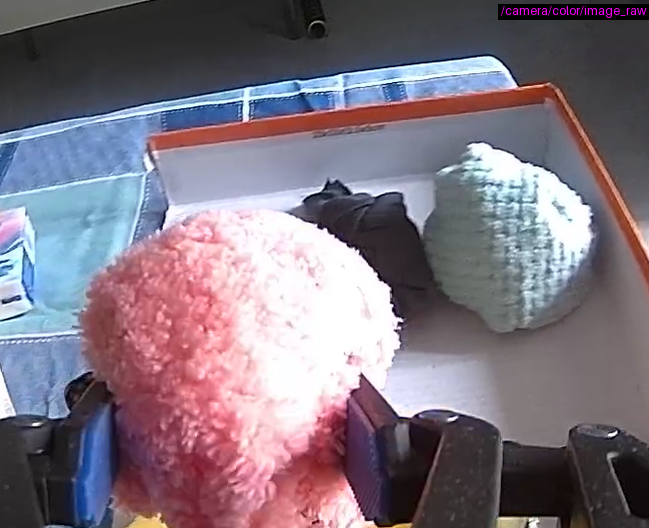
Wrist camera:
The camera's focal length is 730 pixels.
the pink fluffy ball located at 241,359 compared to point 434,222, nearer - The pink fluffy ball located at 241,359
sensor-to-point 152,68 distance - 137.0 cm
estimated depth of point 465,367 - 30.5 cm
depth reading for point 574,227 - 29.3 cm
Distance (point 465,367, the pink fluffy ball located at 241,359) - 20.8 cm
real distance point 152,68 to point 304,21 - 31.9 cm
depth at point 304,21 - 140.5 cm
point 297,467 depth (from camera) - 11.3 cm
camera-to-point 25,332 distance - 35.8 cm
